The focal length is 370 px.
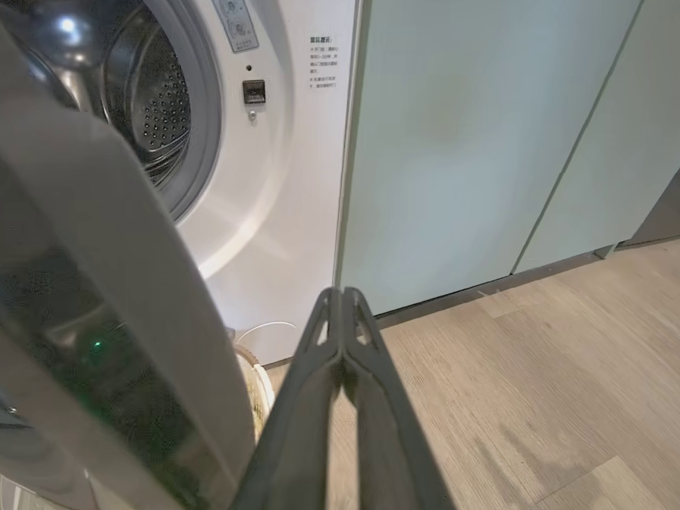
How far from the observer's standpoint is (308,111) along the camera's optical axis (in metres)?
0.370

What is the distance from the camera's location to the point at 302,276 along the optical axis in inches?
20.85

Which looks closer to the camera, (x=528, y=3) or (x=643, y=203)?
(x=528, y=3)

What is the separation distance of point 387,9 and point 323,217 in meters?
0.237

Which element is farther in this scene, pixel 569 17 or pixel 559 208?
pixel 559 208

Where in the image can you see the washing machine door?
[11,282]

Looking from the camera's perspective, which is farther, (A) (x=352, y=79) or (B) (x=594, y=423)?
(B) (x=594, y=423)

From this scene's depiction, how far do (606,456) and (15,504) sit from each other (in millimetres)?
810

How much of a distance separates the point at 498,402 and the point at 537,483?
13.5 centimetres

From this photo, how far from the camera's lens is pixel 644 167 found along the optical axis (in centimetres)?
74.9

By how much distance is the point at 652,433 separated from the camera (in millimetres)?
631

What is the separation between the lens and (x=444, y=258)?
64.9 centimetres

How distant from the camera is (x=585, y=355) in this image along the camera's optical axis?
75.8 centimetres

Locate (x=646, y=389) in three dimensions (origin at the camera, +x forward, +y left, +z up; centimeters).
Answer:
(70.1, -59.2, -26.2)

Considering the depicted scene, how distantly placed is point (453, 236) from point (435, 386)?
27.6 cm

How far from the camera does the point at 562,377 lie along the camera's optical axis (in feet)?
2.331

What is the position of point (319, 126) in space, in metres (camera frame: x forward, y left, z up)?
(0.386, 0.022, 0.134)

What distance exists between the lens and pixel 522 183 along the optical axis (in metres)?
0.602
